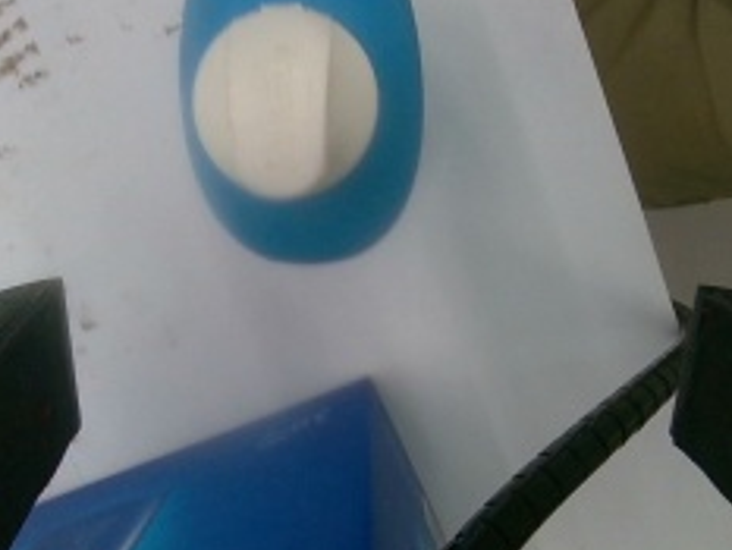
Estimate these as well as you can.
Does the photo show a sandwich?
No
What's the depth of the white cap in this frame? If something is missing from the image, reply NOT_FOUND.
4.4 in
